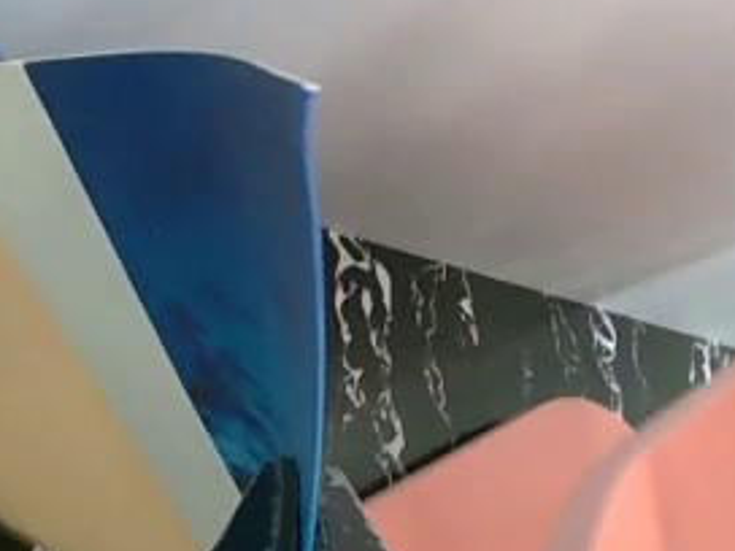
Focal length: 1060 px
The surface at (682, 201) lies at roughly 53.7 centimeters from the camera.
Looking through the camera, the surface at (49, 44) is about 35.4 centimeters away.
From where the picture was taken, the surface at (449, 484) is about 46.2 centimeters away.
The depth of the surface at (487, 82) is 41.1 centimeters.
